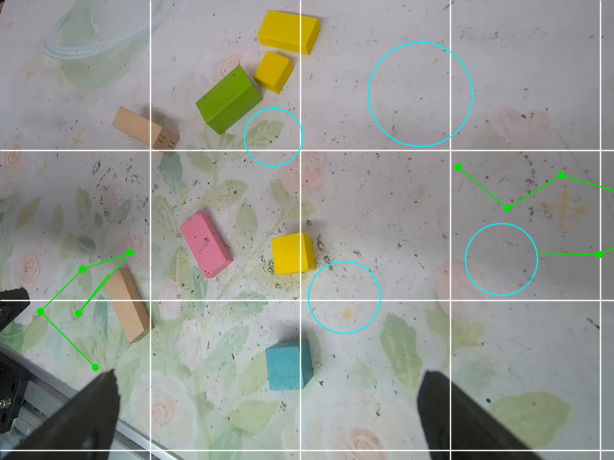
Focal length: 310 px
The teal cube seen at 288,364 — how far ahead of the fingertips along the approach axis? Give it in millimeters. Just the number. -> 107
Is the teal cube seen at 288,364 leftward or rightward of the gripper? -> right
